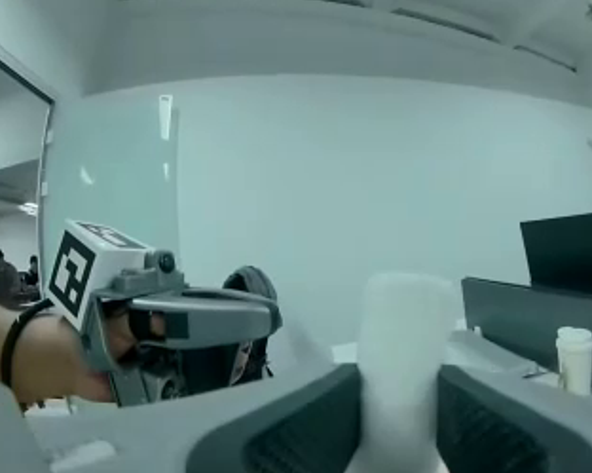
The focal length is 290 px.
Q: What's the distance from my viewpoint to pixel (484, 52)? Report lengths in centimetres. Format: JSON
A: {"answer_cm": 222.8}
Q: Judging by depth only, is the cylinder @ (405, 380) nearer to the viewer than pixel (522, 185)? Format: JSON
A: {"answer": true}
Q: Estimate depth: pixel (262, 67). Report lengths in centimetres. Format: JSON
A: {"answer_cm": 219.9}
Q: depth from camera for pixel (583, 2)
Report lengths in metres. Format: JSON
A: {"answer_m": 1.356}
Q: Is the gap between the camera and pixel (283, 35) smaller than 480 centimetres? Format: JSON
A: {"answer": true}
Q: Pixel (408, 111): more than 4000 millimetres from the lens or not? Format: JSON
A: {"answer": false}
